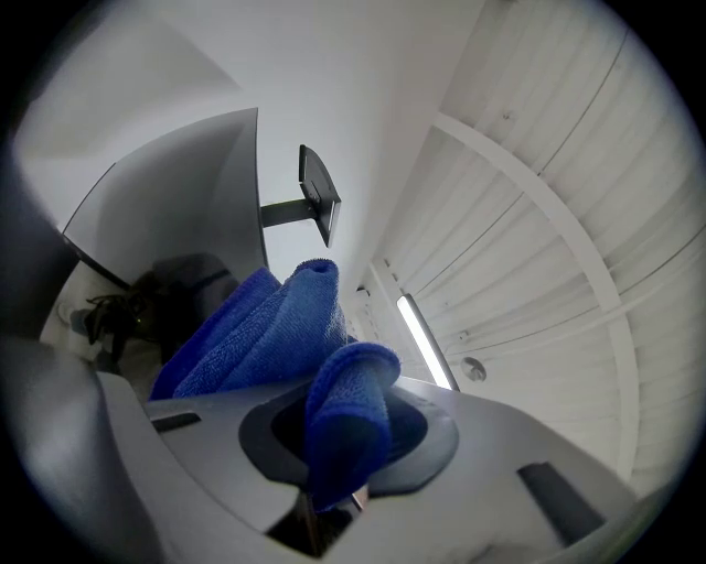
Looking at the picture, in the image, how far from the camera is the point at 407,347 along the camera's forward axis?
2.229 m

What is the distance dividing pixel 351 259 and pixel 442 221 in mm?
1096

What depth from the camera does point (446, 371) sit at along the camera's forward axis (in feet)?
3.488

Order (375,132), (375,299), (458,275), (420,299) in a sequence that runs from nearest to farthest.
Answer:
(375,132) → (458,275) → (420,299) → (375,299)

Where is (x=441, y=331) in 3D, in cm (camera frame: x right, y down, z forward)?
(89.3, 48.9, 157.9)

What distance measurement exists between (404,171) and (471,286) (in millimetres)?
1057

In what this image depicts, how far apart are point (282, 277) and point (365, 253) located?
3.259ft

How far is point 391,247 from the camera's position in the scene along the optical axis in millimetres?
2039

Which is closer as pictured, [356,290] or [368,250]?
[368,250]

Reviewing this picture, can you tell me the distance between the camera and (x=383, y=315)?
8.867 feet

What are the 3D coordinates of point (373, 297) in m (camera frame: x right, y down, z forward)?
(0.317, 0.250, 2.903)

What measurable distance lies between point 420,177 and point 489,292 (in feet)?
3.579

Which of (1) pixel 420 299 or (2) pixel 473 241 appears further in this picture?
(1) pixel 420 299

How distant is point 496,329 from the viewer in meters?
1.007

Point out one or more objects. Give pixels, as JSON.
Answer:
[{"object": "blue cloth", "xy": [288, 329]}]

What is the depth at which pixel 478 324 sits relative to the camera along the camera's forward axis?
1.162m

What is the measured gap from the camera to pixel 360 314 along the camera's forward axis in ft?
11.084

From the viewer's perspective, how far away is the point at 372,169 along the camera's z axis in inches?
41.01
